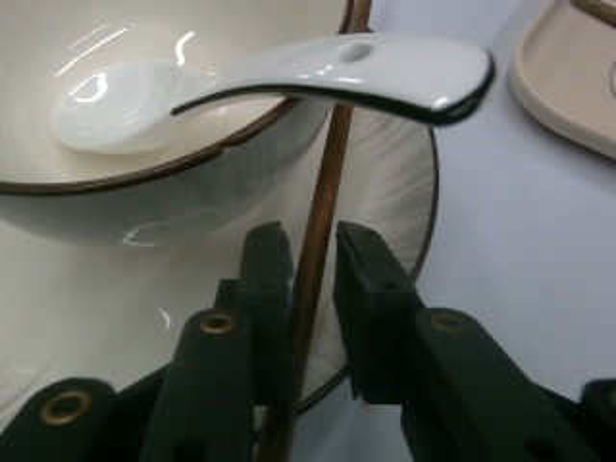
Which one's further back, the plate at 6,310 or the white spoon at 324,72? plate
